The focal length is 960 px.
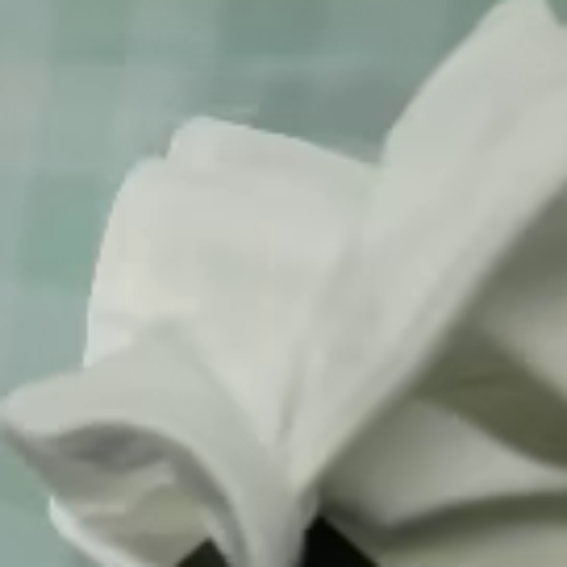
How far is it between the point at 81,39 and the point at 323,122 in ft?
0.394

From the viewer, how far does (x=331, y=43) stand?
0.947ft

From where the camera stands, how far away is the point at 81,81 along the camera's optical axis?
0.357 metres

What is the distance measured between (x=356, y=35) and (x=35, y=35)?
15.1 centimetres

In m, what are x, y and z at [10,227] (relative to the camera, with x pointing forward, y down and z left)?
(0.373, -0.022, 0.106)

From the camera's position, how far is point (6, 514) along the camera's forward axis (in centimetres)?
35.5

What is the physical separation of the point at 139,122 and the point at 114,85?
2.1 cm

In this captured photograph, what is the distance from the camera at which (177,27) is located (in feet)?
1.081

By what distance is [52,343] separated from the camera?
349 millimetres

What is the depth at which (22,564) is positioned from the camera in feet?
1.135

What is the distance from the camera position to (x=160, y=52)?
1.092ft

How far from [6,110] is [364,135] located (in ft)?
0.564

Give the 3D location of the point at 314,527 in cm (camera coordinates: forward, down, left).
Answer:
(18.0, 4.6, -0.6)

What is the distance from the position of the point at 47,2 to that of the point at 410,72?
16.9 centimetres

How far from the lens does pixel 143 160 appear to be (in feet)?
1.078

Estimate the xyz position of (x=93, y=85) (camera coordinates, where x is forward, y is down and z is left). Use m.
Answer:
(0.352, -0.072, 0.069)

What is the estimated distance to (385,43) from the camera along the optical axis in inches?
10.92
